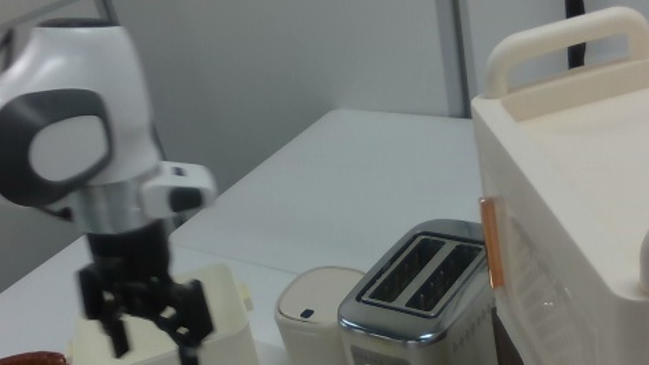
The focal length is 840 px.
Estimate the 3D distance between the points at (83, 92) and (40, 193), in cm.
8.9
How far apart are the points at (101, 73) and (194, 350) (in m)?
0.285
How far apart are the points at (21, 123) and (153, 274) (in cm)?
20.7
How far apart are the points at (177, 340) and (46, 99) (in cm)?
27.1
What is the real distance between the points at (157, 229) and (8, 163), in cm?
17.7
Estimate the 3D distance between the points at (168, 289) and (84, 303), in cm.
11.8
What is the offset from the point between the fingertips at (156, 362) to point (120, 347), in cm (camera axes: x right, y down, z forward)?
-4.0, -1.4, 1.3
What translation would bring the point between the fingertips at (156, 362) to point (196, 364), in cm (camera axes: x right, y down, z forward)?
4.6, -0.2, -3.1
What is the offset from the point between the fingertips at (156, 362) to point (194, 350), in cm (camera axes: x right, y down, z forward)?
4.5, -1.7, -3.8
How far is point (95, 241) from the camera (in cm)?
76.6
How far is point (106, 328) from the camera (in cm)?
86.2
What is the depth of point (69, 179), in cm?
66.4
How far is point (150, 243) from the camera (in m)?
0.776
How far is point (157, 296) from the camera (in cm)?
79.9
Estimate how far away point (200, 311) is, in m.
0.799
